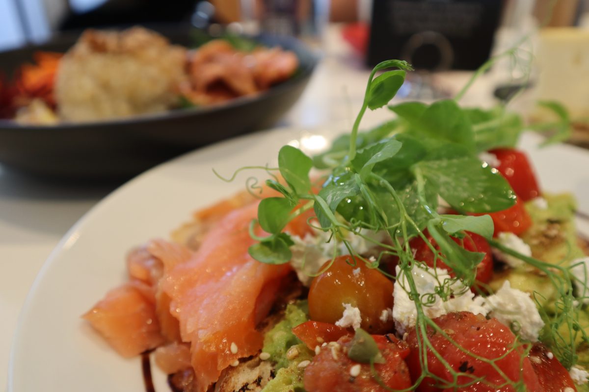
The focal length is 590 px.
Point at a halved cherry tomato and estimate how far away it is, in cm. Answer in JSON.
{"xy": [352, 294], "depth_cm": 16.7}
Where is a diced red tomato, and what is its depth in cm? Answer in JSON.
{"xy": [465, 243], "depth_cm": 17.8}
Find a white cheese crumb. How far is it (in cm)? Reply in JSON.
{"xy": [326, 250], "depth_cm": 18.6}
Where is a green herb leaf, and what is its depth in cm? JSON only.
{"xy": [468, 184], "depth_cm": 18.9}
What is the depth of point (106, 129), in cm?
24.3
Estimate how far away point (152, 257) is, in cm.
20.8
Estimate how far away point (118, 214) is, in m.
0.23
